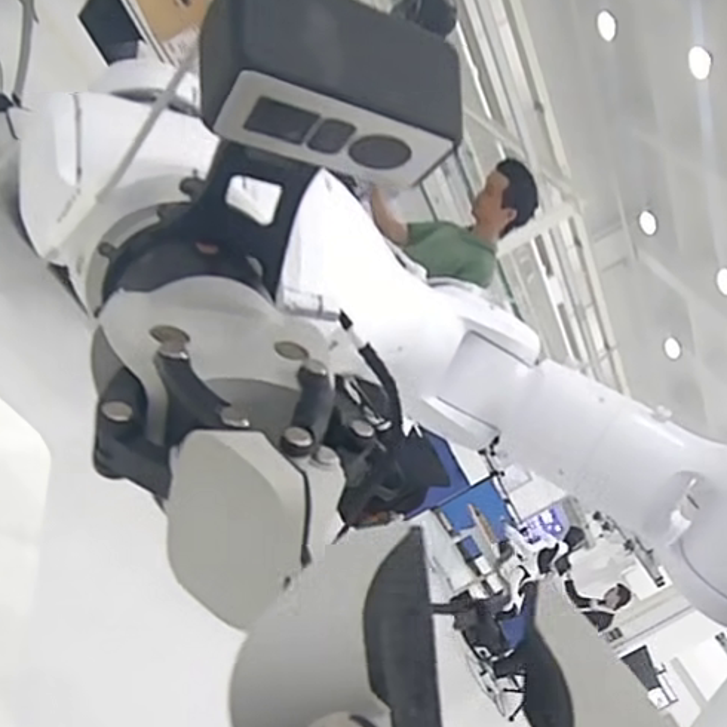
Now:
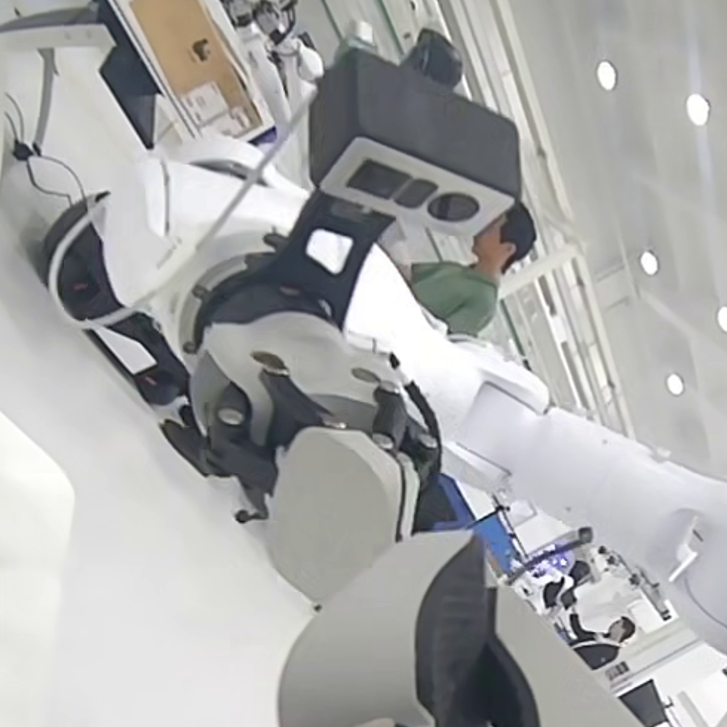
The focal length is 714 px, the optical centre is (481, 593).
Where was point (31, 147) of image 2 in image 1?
[10, 97]
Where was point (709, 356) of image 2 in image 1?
[707, 320]
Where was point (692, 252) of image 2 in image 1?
[691, 212]
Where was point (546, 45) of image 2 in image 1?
out of view
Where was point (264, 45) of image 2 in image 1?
out of view
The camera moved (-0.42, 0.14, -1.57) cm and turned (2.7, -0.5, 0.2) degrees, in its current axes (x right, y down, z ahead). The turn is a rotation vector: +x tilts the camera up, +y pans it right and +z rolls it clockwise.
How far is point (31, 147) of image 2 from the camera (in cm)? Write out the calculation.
Match in image 1: (10, 97)
Lens distortion: too large to triangulate
Depth ≈ 246.0 cm
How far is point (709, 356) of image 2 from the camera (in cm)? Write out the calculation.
Match in image 1: (707, 320)
Lens distortion: small
Without the rotation = (707, 320) rotated by (-2.7, 0.5, -0.2) degrees = (709, 356)
Parallax in x = 709 − 709 = 0 px, too small to triangulate
Depth ≈ 605.9 cm
